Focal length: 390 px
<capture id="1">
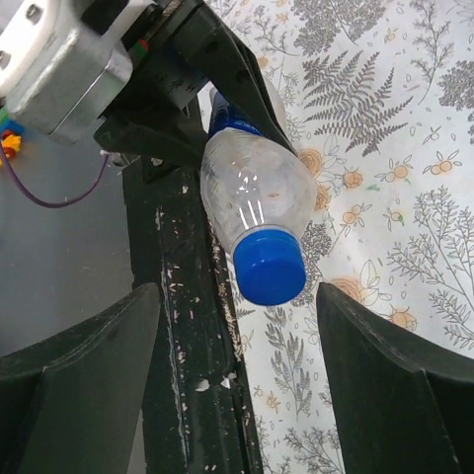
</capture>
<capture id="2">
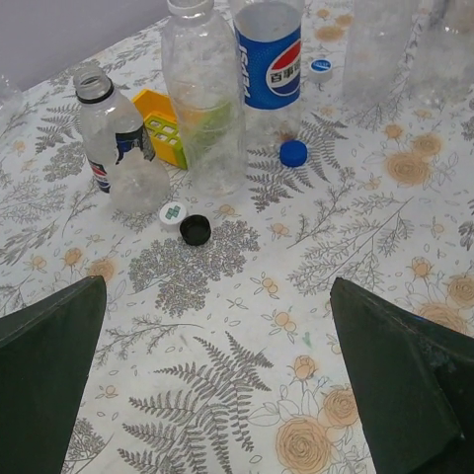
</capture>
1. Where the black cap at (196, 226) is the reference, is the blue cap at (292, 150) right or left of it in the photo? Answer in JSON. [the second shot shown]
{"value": "right"}
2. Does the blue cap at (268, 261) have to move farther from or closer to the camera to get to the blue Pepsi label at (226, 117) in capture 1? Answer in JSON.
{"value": "farther"}
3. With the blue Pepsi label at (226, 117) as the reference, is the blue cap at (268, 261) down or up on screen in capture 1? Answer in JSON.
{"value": "down"}
